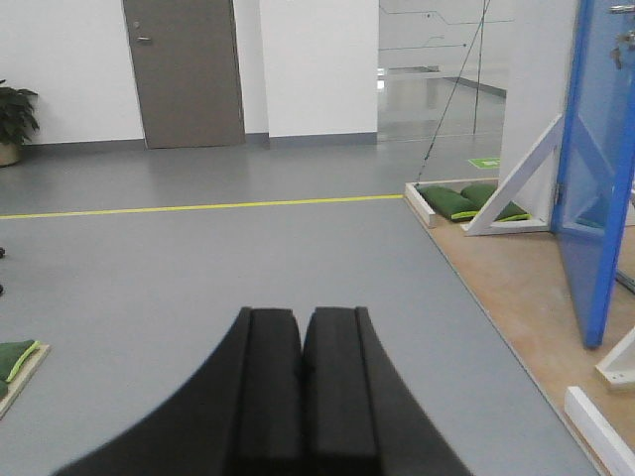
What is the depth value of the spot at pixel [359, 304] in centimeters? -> 181
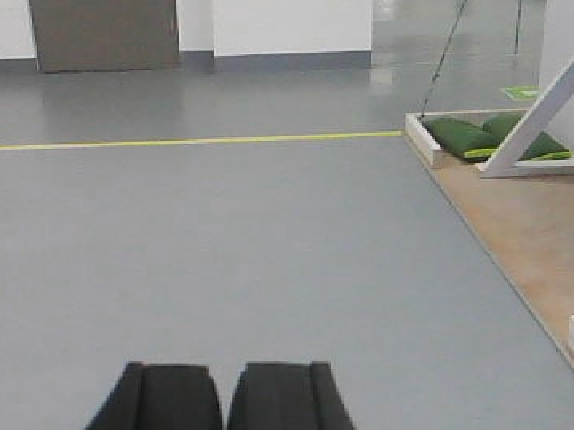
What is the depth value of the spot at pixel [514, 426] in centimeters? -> 159
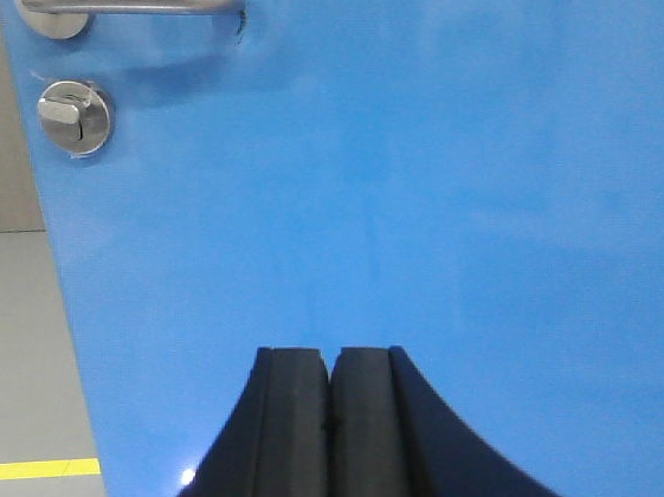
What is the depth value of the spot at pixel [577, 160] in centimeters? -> 43
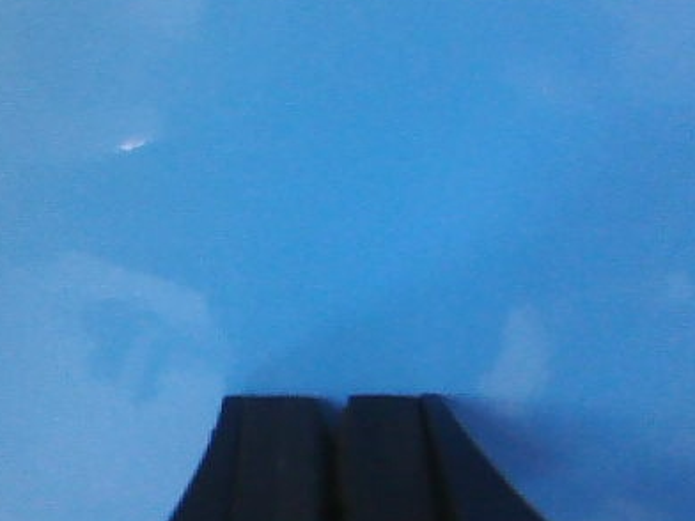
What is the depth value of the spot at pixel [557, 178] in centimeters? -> 11
